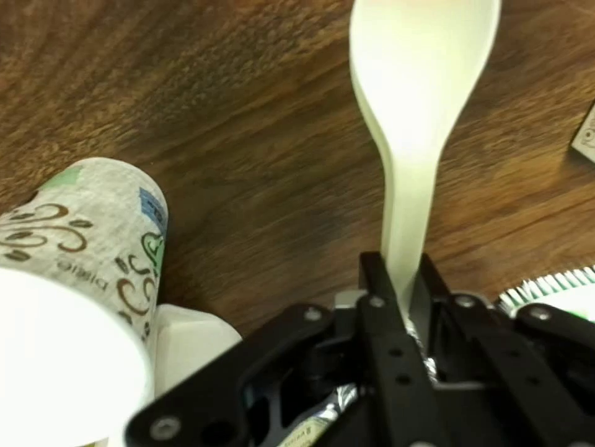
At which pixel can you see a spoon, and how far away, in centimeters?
column 411, row 87, 12.7 centimetres

